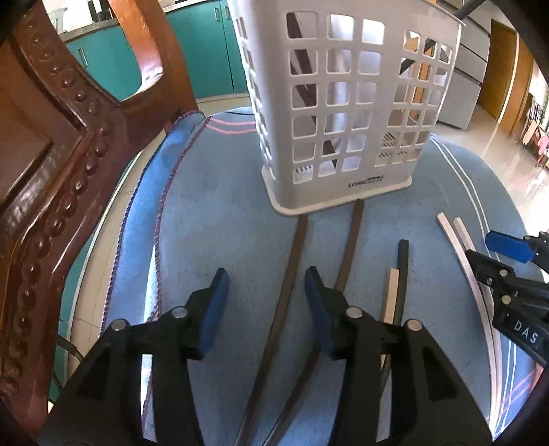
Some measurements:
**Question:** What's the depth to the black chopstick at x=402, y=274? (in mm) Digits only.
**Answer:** 115

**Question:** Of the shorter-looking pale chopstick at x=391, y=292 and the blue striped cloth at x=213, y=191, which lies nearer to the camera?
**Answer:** shorter-looking pale chopstick

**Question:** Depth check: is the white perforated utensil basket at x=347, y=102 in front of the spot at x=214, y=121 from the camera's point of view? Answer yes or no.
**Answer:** yes

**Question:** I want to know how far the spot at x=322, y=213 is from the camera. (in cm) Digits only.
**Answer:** 15.2

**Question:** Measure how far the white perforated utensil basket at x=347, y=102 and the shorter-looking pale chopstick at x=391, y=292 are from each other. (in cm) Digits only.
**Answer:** 11.2

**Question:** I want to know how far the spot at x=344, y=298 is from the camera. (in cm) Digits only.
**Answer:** 8.7

